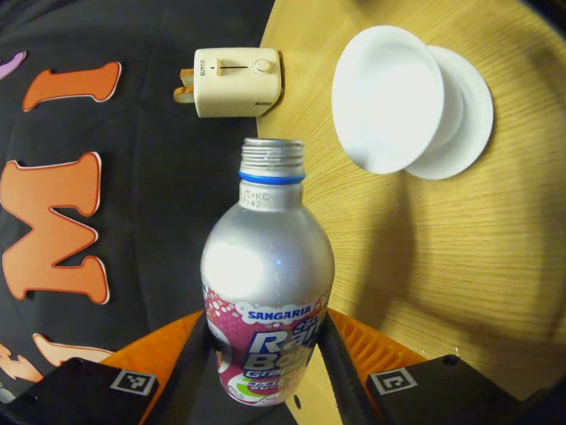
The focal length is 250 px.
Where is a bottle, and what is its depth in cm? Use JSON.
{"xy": [266, 266], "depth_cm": 8.6}
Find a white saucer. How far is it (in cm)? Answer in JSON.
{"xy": [432, 167], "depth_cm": 10.7}
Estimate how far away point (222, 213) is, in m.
0.52
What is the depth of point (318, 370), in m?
0.30
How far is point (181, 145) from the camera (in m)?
0.50
